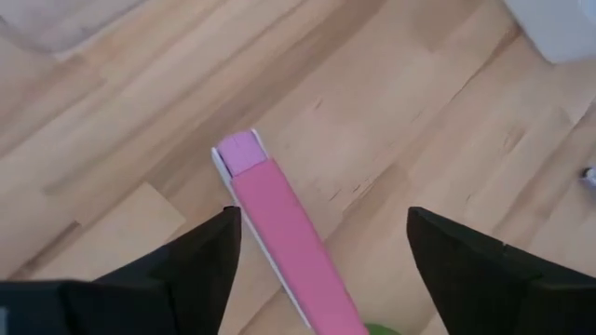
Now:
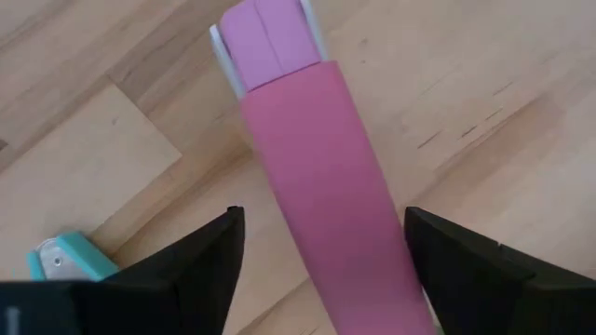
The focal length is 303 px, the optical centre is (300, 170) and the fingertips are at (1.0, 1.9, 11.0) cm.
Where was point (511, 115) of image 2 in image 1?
[379, 176]
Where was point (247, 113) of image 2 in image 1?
[232, 188]
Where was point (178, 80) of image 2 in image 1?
[184, 176]
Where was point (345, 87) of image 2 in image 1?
[277, 171]
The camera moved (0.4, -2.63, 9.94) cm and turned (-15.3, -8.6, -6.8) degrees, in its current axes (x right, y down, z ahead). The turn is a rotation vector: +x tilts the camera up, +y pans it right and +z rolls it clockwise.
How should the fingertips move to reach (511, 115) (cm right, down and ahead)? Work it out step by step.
In image 1: (379, 176)
Lens distortion: small
Corrected for the turn = (379, 176) rotated by (15.3, 8.6, 6.8) degrees = (437, 105)
Disparity in x = 437 - 511 = -74 px
Pixels from centre = 437 - 300 = 137 px
Depth = (focal length * move right - pixels from centre * move ahead) / disparity = (303 * 0.4 - 137 * 9.94) / (-74) = (121.2 - 1361.78) / (-74) = -1240.58 / (-74) = 16.8 cm
Right of the camera: about 11.9 cm
Down from the camera: about -3.1 cm
Offset = (right, down, depth) - fingertips = (11.9, -3.1, 16.8) - (1.0, 1.9, 11.0) = (10.9, -5.0, 5.8) cm
Would the fingertips close on that exact spot? no
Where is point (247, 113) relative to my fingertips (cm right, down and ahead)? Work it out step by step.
In image 1: (232, 188)
Lens distortion: small
Corrected for the turn = (232, 188) rotated by (15.3, 8.6, 6.8) degrees = (281, 101)
Disparity in x = 281 - 247 = 34 px
Pixels from centre = 281 - 300 = -19 px
Depth = (focal length * move right - pixels from centre * move ahead) / disparity = (303 * 0.4 - (-19) * 9.94) / 34 = (121.2 - (-188.86)) / 34 = 310.06 / 34 = 9.1 cm
Right of the camera = (x - centre x) * depth / focal length = (247 - 300) * 9.1 / 303 = -1.6 cm
Down from the camera = (y - centre y) * depth / focal length = (113 - 170) * 9.1 / 303 = -1.7 cm
Offset = (right, down, depth) - fingertips = (-1.6, -1.7, 9.1) - (1.0, 1.9, 11.0) = (-2.6, -3.6, -1.9) cm
Would the fingertips close on that exact spot? no
